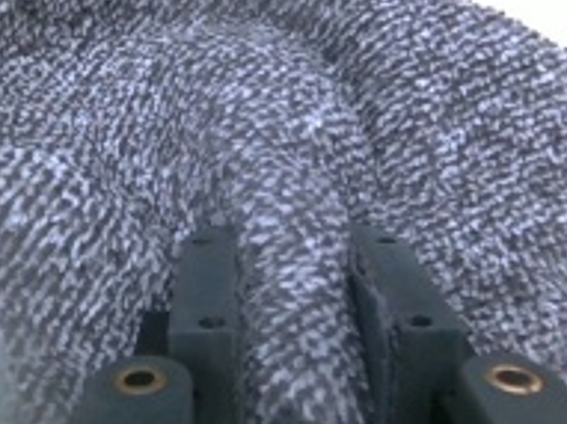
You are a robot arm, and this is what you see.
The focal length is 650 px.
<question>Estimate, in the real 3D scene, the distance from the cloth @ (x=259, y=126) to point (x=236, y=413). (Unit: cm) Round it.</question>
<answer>Around 5 cm</answer>
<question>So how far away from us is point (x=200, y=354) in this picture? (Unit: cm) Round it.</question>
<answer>Around 7 cm</answer>
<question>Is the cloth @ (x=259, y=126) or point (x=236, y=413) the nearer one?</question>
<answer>Point (x=236, y=413)</answer>
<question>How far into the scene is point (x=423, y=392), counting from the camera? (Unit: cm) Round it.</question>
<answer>Around 7 cm</answer>
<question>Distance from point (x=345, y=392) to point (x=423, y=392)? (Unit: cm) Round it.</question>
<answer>Around 1 cm</answer>
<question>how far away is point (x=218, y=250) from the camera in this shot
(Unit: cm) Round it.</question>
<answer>Around 8 cm</answer>
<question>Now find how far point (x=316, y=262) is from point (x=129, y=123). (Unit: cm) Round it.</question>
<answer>Around 4 cm</answer>
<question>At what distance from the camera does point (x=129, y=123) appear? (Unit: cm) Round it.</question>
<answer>Around 10 cm</answer>
